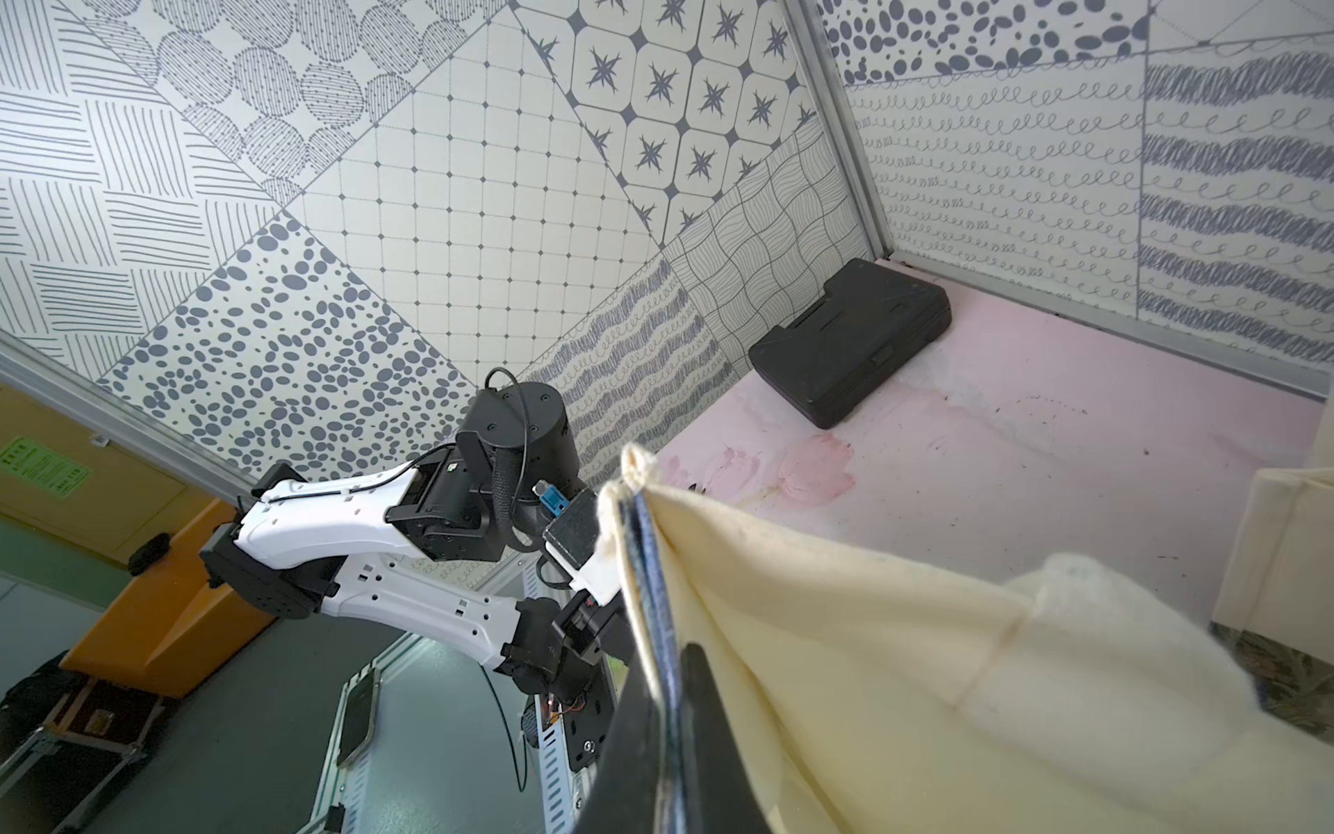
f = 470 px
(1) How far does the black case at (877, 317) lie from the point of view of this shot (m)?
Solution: 0.642 meters
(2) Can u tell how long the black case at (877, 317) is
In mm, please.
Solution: 233 millimeters
